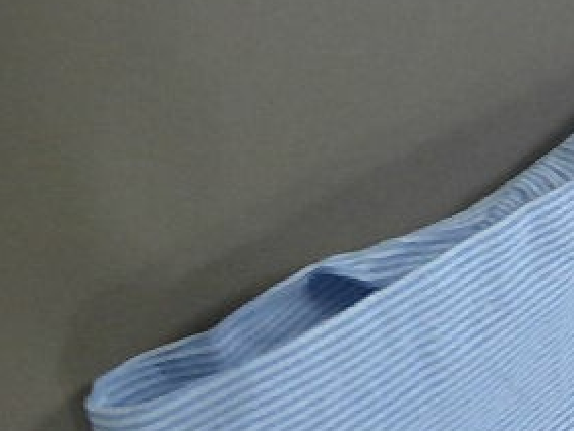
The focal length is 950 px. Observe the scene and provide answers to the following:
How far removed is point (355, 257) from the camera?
8.41 inches

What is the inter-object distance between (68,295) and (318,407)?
0.189 ft

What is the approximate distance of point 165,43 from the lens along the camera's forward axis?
0.197 meters

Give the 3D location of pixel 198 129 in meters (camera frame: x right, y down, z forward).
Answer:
(-0.019, -0.019, 0.202)

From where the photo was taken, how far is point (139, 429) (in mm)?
184

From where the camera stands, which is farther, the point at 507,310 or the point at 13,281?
the point at 507,310

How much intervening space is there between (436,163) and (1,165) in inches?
4.25

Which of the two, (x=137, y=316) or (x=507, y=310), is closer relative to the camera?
(x=137, y=316)

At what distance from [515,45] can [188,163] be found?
10.1cm

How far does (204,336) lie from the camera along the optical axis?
0.634 feet

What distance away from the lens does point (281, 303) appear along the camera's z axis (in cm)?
20.4

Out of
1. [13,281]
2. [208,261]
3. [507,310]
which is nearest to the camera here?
[13,281]

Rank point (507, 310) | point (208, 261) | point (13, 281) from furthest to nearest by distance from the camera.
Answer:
point (507, 310)
point (208, 261)
point (13, 281)

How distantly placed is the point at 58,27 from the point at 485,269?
0.381 feet

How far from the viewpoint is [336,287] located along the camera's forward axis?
213 millimetres

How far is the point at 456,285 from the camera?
22.7 cm

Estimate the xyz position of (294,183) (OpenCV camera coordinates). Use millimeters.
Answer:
(2, -7, 215)

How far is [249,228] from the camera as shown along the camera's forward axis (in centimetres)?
20.9

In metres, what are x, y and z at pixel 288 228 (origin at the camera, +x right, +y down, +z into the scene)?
(0.000, 0.003, 0.214)

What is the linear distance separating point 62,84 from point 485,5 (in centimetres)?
11.6

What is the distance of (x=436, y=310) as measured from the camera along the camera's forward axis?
8.76 inches
